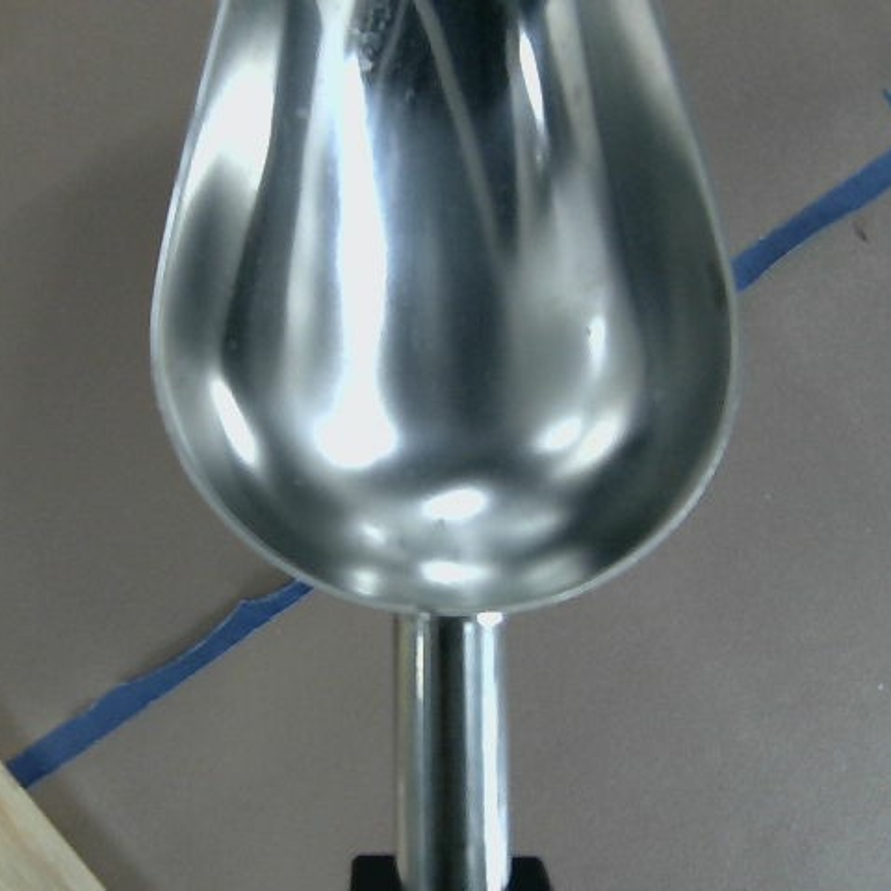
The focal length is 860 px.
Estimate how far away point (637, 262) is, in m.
0.142
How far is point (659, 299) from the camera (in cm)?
14.2
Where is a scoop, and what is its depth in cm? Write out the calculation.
Location: (444, 333)
Endpoints: (175, 445), (721, 445)
Span in the image = 721 − 175 = 546 px
Actual span ≈ 8.9 cm
Distance = focal length × actual span / span in the image = 860 × 8.9 / 546 = 14.0 cm
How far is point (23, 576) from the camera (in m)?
0.254
